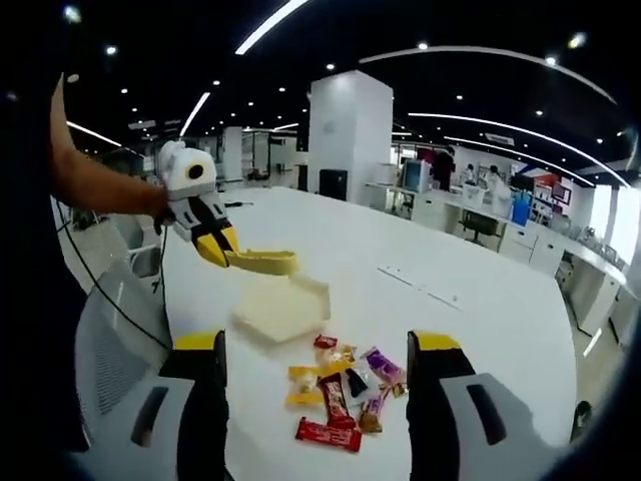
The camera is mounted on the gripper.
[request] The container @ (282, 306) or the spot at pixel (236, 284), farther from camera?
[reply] The more distant is the spot at pixel (236, 284).
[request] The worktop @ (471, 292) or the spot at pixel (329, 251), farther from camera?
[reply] The more distant is the spot at pixel (329, 251).
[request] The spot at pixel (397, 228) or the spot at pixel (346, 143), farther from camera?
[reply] The more distant is the spot at pixel (346, 143).
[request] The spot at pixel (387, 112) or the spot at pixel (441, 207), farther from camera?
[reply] The more distant is the spot at pixel (387, 112).
